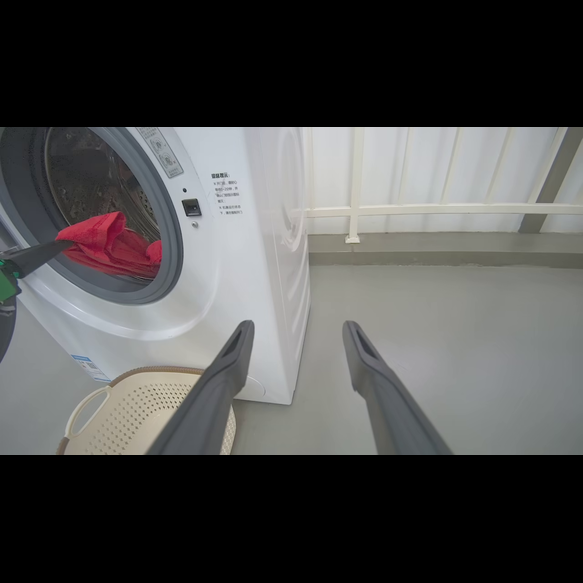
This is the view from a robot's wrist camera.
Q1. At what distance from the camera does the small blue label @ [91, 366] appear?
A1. 55.9 cm

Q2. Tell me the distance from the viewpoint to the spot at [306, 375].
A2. 56.5 cm

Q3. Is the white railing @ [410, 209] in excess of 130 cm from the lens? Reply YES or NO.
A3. NO

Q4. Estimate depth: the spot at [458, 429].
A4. 41.9 cm

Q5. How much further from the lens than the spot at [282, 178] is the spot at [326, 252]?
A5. 64.9 cm

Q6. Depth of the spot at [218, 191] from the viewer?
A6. 24.8 cm

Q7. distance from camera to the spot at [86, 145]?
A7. 45.2 cm

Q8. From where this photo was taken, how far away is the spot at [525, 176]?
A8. 85.0 cm

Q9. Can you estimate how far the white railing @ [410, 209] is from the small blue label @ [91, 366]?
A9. 122.6 cm

